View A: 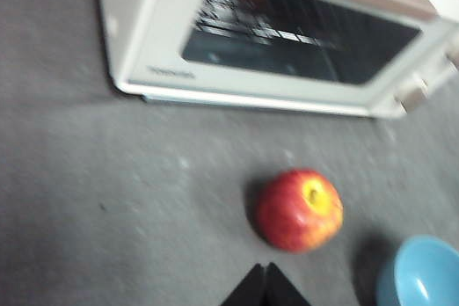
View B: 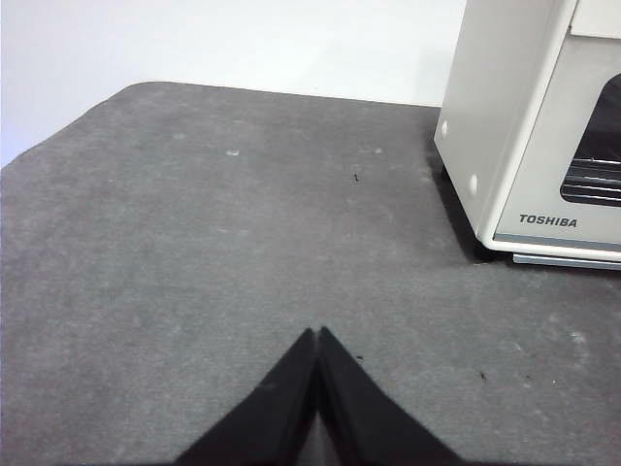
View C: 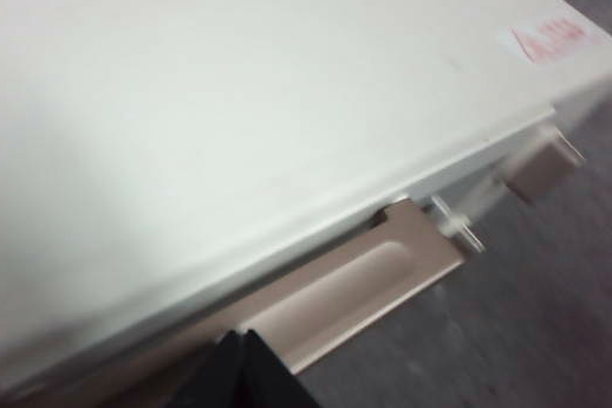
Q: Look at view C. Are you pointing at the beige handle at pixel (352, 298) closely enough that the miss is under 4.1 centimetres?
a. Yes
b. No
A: a. Yes
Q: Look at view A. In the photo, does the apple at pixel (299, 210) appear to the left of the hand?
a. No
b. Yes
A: a. No
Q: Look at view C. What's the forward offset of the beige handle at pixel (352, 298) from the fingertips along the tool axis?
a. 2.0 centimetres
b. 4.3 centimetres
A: a. 2.0 centimetres
